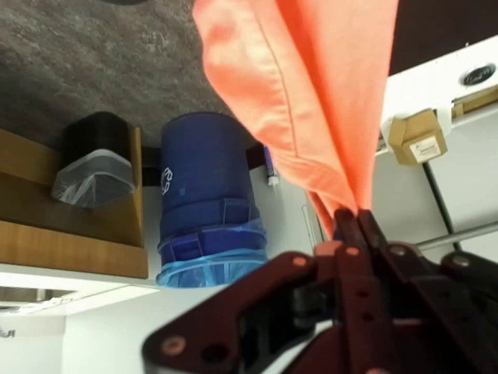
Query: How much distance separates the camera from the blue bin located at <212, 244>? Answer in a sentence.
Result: Its depth is about 6.1 ft.
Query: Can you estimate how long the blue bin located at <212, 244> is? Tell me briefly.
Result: close to 3.1 ft
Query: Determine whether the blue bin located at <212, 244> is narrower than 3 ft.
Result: yes
